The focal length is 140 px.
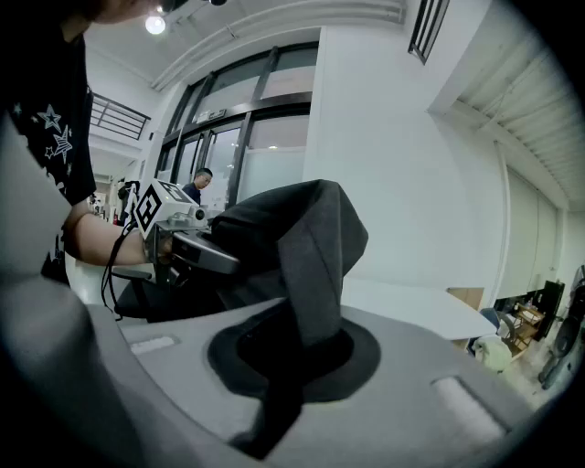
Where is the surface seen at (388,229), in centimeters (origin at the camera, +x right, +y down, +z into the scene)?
(74.2, -1.1, 95.0)

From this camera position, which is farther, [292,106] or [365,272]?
[292,106]

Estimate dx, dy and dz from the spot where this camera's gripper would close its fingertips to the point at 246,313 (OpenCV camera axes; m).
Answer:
(-0.025, 0.003, -0.024)

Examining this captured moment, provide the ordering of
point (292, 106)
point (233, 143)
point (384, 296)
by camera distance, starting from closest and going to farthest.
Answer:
point (384, 296)
point (292, 106)
point (233, 143)

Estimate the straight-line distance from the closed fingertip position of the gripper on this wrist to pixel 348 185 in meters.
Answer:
1.10

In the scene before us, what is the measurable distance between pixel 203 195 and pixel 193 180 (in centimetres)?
32.4

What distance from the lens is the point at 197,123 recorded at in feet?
5.62

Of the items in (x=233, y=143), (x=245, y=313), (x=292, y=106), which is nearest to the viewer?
(x=245, y=313)

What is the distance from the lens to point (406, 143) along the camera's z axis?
871mm

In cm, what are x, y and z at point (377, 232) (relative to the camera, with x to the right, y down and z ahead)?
(65.6, 1.0, 97.5)

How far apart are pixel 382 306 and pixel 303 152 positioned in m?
1.57

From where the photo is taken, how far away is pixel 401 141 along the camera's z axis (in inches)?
34.70

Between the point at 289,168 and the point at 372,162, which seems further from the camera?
the point at 289,168

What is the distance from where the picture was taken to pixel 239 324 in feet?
0.24

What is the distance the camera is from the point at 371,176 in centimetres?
97.3

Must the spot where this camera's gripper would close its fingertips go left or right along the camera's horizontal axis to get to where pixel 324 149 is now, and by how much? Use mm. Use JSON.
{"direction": "right", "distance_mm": 273}

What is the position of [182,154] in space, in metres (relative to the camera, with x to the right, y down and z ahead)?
(-2.078, -1.432, 1.975)

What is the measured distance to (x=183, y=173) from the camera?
1.95 meters

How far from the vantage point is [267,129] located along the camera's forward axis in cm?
155.8

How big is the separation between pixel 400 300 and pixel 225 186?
212.0cm

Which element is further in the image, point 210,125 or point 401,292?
point 210,125

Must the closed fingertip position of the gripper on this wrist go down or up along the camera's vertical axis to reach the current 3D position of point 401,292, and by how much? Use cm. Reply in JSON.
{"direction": "down", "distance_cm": 36.0}

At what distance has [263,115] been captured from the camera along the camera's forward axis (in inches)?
59.66

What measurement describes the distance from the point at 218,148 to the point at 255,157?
0.74 m

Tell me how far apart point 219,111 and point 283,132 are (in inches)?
47.13

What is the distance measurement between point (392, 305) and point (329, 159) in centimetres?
111.7

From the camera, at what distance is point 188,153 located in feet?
6.32
